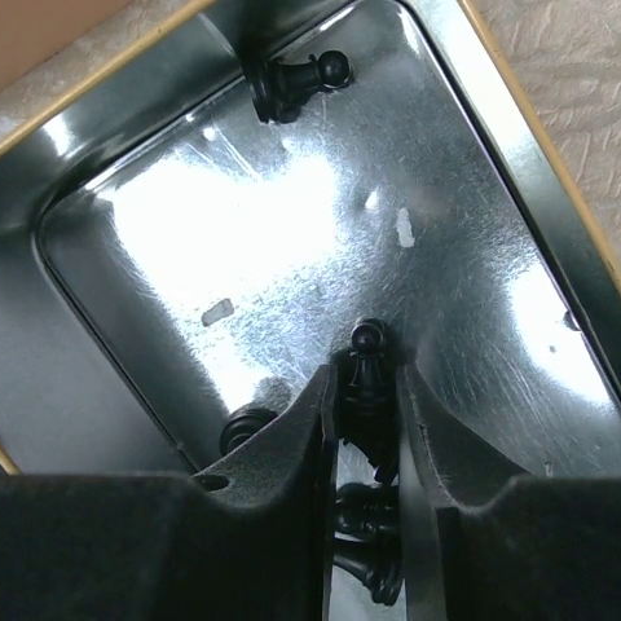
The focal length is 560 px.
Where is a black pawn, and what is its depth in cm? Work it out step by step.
Position in the image: (285, 84)
Endpoints: (252, 91), (348, 83)
Span in pixels = √((348 − 252)² + (91 − 83)²) = 96 px
Actual span ≈ 2.3 cm
Distance = focal length × actual span ÷ span in pixels = 560 × 2.3 ÷ 96 = 13.4 cm
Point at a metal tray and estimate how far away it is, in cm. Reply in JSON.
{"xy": [148, 261], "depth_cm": 14.7}
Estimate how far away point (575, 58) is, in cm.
13.4
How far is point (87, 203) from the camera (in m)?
0.14
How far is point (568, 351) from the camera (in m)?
0.15
